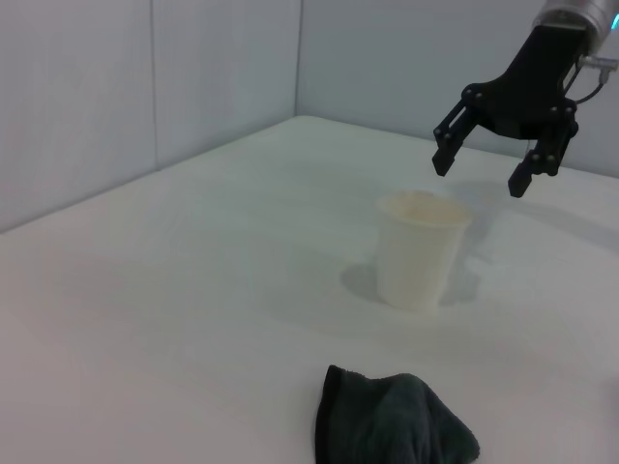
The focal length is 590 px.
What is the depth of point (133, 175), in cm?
67.5
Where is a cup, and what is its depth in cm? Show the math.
Location: (418, 251)
Opposite edges: (400, 309), (429, 192)
Size in pixels = √((429 - 400)² + (309 - 192)²) = 121 px
Physical size ≈ 9.9 cm
Depth = focal length × physical size / size in pixels = 590 × 9.9 / 121 = 48.3 cm
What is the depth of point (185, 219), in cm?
58.7
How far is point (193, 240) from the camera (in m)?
0.547
